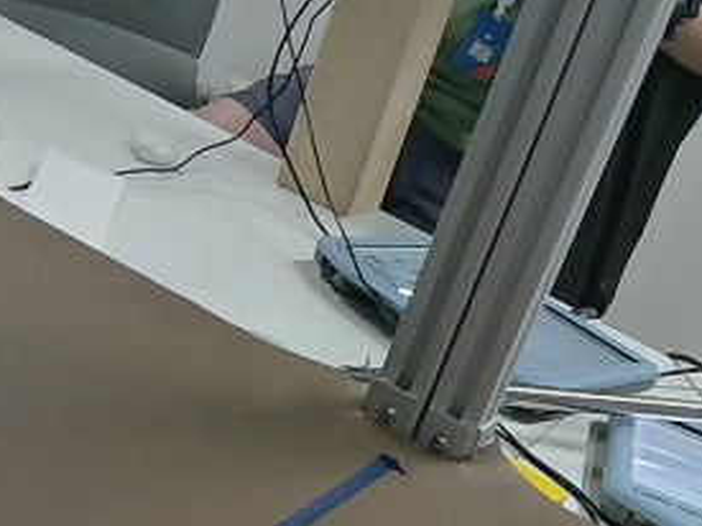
How far into the scene is the surface at (649,460), counting from the camera in cm? Use a full sentence. From the look of it, the surface at (649,460) is 90.6 cm from the camera.
Estimate depth: the aluminium post near (542,108). (in cm) Use a full sentence. The distance between the lens and the aluminium post near (542,108) is 57.0 cm.
Need the camera-distance difference: the surface at (373,215) minus the surface at (476,323). (in cm) Use a full sentence. The depth of the surface at (373,215) exceeds that of the surface at (476,323) by 79.3 cm.
